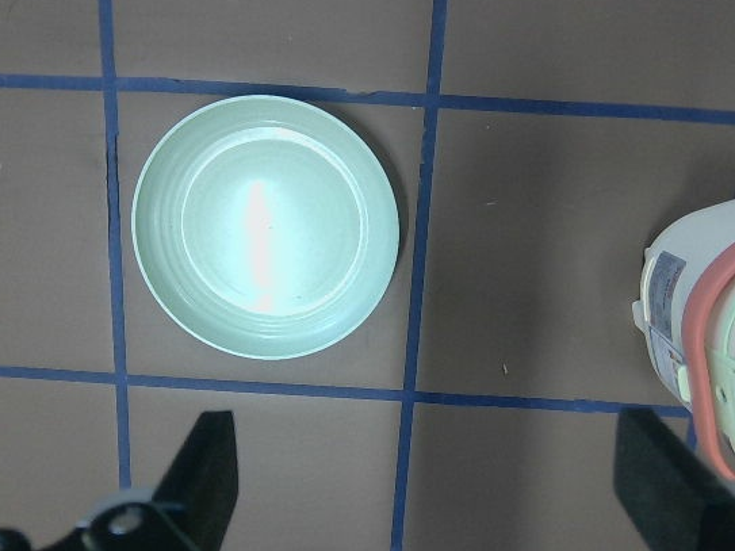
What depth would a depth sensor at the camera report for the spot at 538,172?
18.8 inches.
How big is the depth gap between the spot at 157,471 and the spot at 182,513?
16.9 inches.
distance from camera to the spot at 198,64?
18.6 inches.
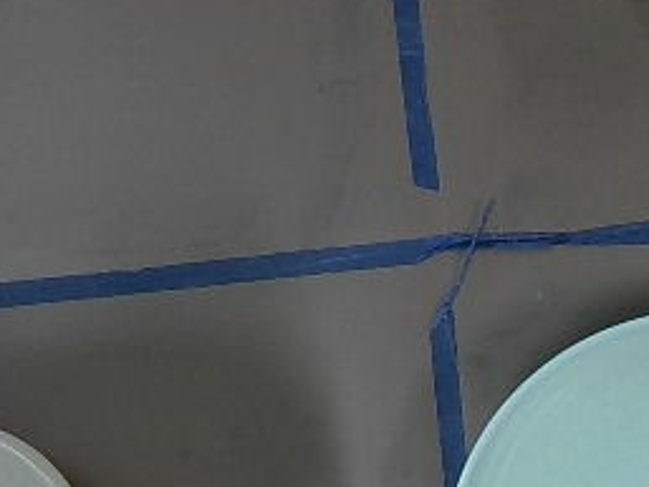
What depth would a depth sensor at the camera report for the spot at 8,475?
16.7 inches.
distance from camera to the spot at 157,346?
18.7 inches.
